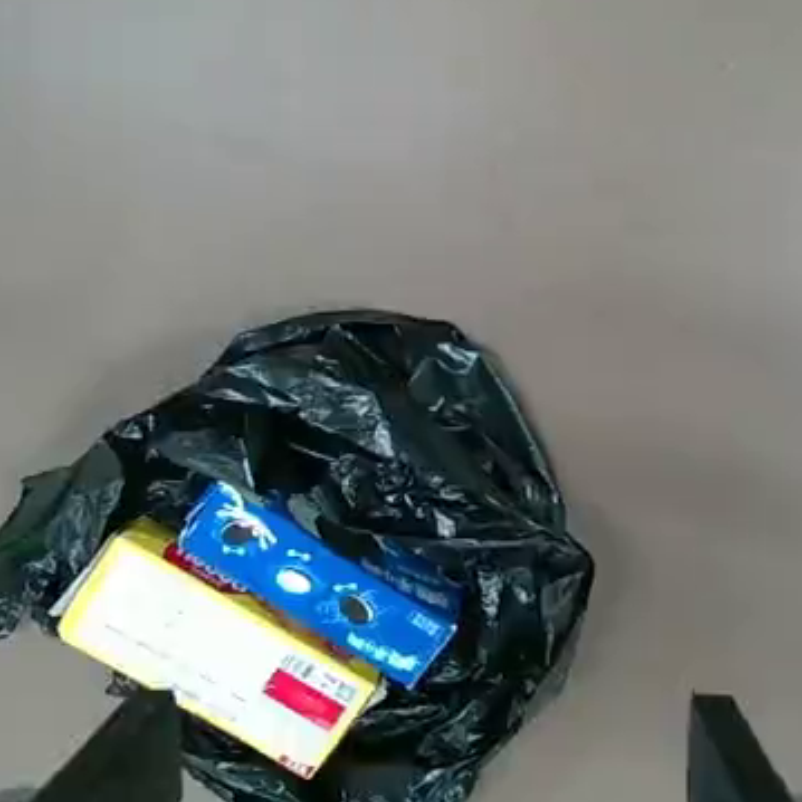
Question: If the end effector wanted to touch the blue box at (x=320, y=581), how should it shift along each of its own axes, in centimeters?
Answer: 10.0 centimeters left, 9.6 centimeters down and 37.6 centimeters forward

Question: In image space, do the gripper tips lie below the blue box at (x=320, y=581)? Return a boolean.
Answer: true

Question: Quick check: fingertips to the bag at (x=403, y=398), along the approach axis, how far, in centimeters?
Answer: 33.2 centimeters

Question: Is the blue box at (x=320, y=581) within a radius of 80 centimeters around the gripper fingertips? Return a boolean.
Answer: true

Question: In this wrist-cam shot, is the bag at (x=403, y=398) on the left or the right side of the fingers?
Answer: left

